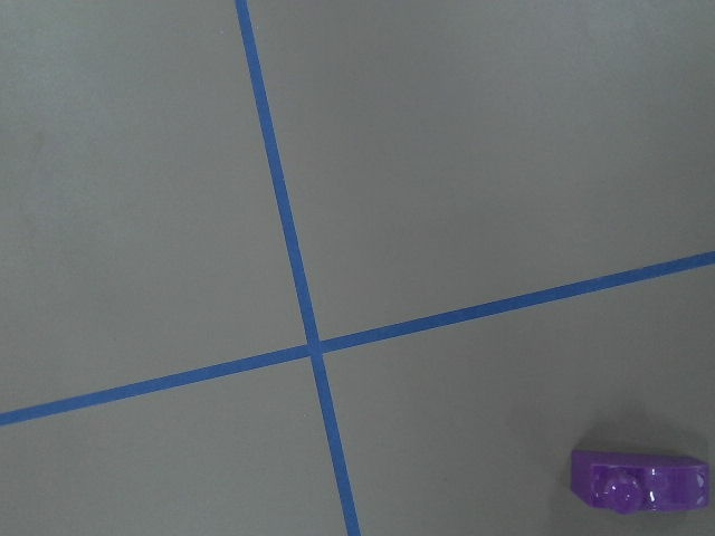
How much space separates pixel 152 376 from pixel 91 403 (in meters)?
0.06

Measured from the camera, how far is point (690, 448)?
15.77 inches

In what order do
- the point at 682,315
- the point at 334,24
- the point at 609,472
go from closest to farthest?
the point at 609,472
the point at 682,315
the point at 334,24

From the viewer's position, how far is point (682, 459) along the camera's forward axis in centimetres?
39.4

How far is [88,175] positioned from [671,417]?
511mm

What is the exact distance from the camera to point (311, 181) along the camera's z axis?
0.43 meters

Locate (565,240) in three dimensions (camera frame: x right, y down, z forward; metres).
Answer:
(0.167, -0.024, 0.418)

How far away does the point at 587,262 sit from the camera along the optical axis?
1.364 feet

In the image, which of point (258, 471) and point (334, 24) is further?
point (334, 24)

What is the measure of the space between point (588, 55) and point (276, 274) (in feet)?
1.03

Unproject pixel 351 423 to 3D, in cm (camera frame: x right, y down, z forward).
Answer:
(-0.5, 12.1, 41.2)

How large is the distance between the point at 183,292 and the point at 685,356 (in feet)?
1.32

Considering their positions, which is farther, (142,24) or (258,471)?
(142,24)

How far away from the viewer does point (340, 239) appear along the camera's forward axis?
1.395 ft

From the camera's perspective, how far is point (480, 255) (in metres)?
0.42

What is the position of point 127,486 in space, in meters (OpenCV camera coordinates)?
(-0.184, 0.172, 0.415)

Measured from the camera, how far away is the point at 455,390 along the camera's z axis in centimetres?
41.1

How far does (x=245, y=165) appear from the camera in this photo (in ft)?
1.42

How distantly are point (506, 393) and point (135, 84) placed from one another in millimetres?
401

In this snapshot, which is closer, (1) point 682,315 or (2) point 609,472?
(2) point 609,472

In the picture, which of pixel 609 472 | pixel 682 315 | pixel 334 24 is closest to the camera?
pixel 609 472

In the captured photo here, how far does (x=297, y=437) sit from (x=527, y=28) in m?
0.39

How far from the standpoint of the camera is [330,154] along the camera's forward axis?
0.43 metres
